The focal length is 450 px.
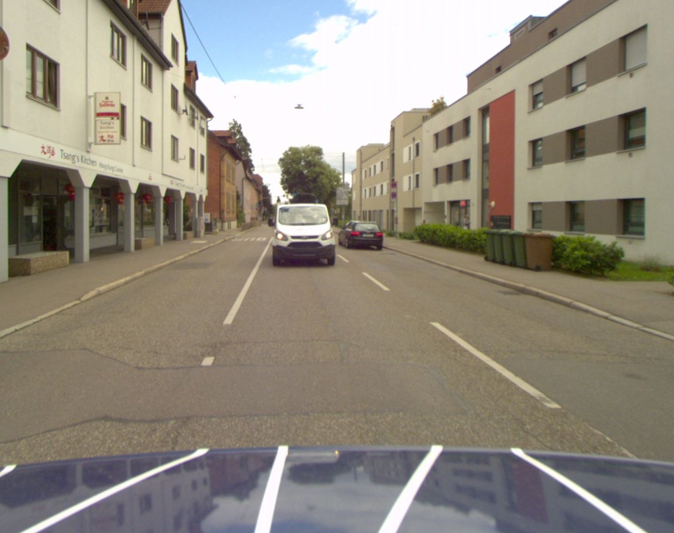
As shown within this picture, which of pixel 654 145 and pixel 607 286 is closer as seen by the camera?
pixel 607 286

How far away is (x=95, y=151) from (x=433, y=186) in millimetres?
28525

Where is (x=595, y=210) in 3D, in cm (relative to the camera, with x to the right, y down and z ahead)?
(982, -230, 1887)

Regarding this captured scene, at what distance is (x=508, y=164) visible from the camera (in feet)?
83.7

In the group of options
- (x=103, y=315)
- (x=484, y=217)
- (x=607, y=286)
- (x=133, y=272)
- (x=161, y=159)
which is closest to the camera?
(x=103, y=315)

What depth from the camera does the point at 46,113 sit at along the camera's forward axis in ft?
35.7

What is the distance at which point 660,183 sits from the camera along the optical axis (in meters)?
15.8

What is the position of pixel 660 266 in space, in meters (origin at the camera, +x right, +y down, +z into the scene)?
(10.15, -0.12, 16.02)

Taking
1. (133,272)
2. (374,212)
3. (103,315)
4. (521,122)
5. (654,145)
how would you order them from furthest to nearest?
(374,212) → (521,122) → (654,145) → (133,272) → (103,315)

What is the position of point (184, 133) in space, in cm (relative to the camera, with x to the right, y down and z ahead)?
(-924, -787, 2545)

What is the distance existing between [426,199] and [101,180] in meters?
28.3

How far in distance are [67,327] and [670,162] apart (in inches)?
684

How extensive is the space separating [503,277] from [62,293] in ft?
36.0

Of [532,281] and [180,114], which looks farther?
[180,114]

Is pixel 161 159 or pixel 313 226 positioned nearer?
pixel 313 226

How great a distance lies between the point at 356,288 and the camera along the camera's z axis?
1077cm

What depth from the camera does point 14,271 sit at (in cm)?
1065

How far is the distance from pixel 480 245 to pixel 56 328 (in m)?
15.2

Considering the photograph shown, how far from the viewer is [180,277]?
41.0ft

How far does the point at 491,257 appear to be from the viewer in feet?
51.5

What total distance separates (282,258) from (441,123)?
2609 centimetres

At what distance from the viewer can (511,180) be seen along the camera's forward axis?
25215mm

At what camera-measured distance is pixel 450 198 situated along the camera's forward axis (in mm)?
34131
